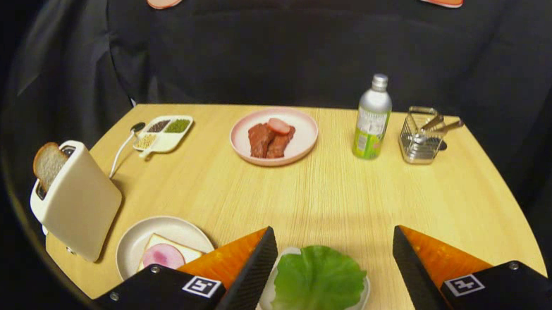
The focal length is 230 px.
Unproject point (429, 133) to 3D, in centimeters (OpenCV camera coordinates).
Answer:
(28.8, -4.4, 36.7)

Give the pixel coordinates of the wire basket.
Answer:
[419,139]

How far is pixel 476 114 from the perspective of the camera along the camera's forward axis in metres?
0.510

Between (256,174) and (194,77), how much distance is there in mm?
581

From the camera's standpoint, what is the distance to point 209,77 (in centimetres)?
78.0

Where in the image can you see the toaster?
(79,201)

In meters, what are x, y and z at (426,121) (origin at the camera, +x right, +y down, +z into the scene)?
(0.327, -0.082, 0.426)

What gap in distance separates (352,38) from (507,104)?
1.812ft

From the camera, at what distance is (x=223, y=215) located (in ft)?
1.263

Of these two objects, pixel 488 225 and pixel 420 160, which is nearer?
pixel 488 225

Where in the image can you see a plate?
(137, 237)

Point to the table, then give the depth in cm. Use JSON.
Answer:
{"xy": [338, 199], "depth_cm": 38.0}

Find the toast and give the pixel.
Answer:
(48,164)

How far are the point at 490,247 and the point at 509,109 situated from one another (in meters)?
0.561

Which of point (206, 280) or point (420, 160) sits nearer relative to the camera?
point (206, 280)

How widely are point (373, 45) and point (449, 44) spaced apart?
21.3cm

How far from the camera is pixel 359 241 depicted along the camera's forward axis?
1.025 ft

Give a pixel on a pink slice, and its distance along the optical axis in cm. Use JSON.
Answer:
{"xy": [163, 256], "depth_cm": 29.2}

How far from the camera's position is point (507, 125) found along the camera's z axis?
466 mm

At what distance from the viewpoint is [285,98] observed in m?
0.727

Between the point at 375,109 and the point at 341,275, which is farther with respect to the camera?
the point at 375,109

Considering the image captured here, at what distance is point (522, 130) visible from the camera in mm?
446

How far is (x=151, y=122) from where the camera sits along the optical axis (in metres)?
0.642
